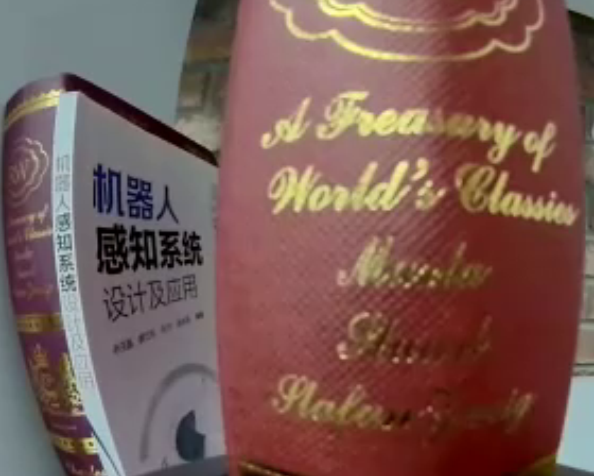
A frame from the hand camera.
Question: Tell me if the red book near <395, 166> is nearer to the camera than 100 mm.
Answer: Yep.

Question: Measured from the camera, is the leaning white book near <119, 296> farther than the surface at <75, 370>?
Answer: Yep.

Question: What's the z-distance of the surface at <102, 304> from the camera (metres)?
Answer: 0.127 m.

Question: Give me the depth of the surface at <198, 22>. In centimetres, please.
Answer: 40.3 cm.

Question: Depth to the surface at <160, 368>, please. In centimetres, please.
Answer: 15.5 cm.

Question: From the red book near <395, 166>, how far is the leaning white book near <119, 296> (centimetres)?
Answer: 13.4 cm.

